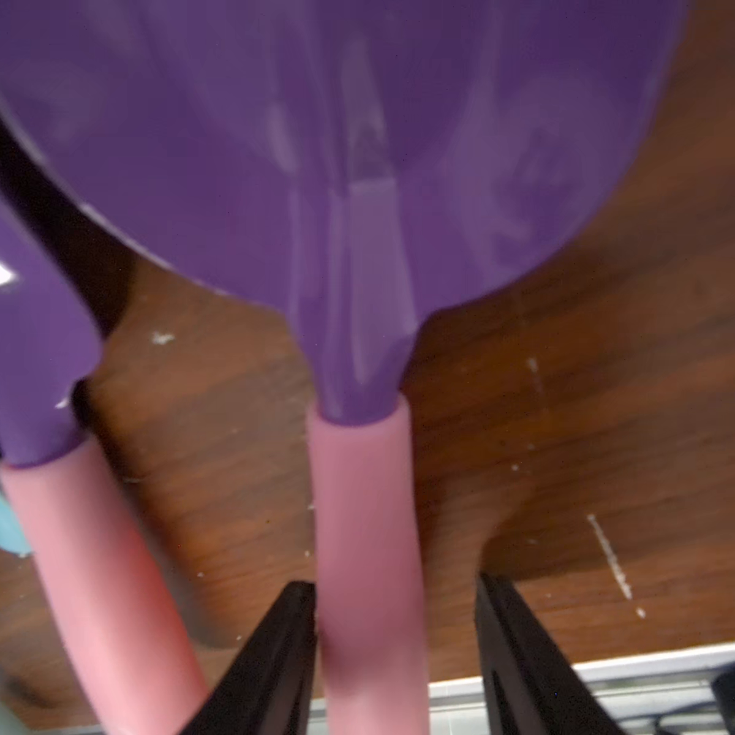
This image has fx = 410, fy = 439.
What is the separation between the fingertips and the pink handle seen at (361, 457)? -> Approx. 0.043 meters
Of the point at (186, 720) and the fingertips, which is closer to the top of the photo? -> The fingertips
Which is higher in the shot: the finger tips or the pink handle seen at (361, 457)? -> The pink handle seen at (361, 457)
